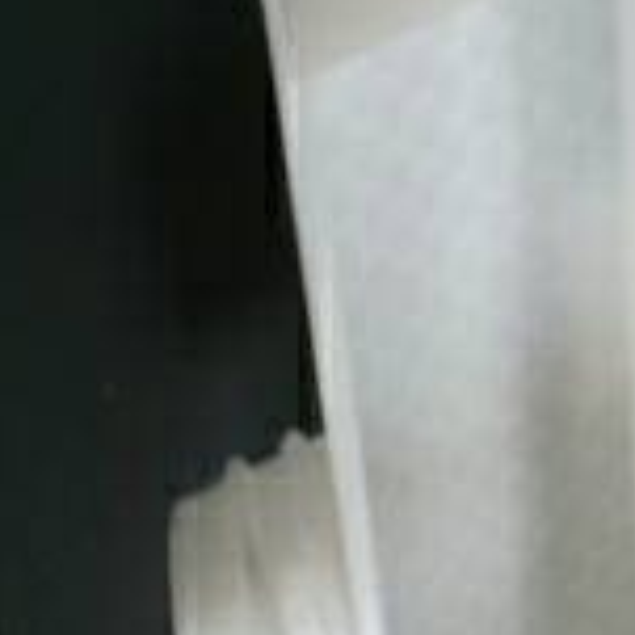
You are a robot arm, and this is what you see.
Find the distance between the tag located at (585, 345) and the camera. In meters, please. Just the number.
No tag in this image
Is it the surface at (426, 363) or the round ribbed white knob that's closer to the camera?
round ribbed white knob
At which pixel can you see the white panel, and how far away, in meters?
(502, 267), 0.133 m
